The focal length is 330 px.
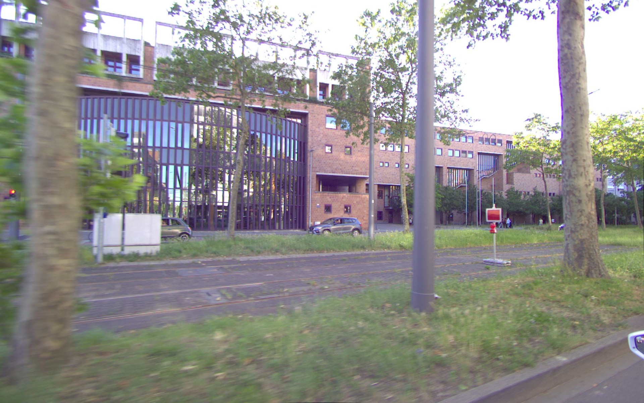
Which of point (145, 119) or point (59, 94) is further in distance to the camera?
point (145, 119)

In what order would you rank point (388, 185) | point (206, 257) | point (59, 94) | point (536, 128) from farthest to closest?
point (388, 185) → point (536, 128) → point (206, 257) → point (59, 94)

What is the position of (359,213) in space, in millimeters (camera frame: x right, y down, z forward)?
(4165, 1083, 39121)

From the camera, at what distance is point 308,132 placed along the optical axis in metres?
37.3

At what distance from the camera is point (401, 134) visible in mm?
21325

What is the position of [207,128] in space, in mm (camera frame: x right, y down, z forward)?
(-12448, -7694, 35176)

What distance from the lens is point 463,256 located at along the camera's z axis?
12355mm

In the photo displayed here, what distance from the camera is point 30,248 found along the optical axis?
2799 millimetres

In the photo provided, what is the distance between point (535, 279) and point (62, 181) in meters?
7.26

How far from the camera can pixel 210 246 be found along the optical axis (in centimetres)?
1279

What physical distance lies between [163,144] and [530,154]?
3314 centimetres

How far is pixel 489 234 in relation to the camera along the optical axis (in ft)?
66.3

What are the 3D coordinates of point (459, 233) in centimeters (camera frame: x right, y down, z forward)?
(796, 168, 1945)

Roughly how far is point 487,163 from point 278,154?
6138 cm

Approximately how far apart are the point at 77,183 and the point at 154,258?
894cm

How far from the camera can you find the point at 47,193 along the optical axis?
2.38 meters

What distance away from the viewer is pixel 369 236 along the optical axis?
16662 millimetres

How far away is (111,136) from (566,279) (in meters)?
7.59

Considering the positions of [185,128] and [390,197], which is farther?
[390,197]

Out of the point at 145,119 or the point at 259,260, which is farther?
the point at 145,119

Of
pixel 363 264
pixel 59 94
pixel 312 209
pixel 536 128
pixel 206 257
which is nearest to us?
pixel 59 94

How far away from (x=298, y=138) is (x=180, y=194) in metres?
13.8

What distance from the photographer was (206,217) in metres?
36.3
